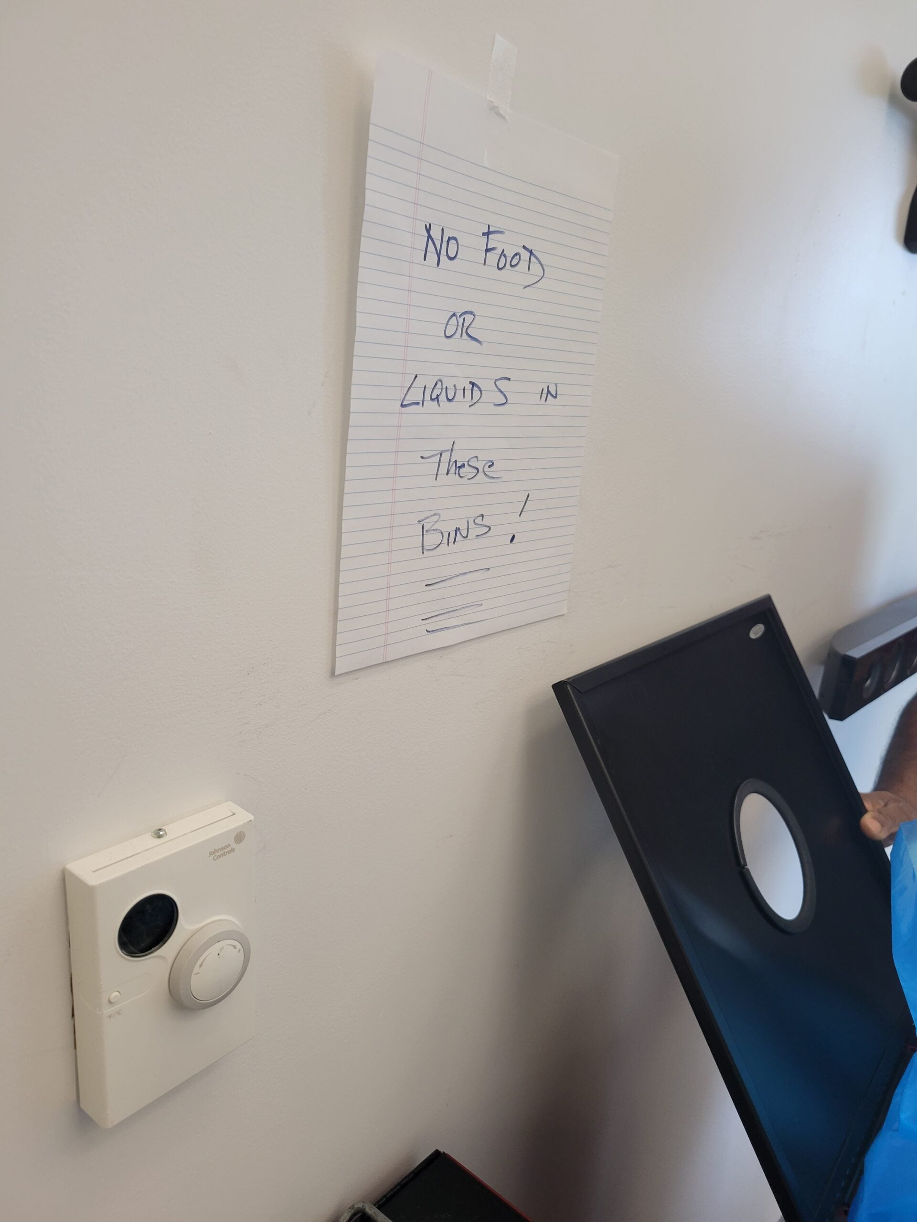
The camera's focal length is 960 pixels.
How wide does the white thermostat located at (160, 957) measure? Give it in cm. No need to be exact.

about 8 cm

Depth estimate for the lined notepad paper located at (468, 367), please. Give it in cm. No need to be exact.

about 50 cm

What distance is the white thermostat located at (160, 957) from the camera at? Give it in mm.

about 426 mm

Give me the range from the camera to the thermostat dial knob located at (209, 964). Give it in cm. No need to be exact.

about 44 cm

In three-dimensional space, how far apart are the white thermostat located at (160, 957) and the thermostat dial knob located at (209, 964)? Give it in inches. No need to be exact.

about 1 in

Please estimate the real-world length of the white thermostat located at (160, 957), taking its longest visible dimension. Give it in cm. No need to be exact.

about 14 cm

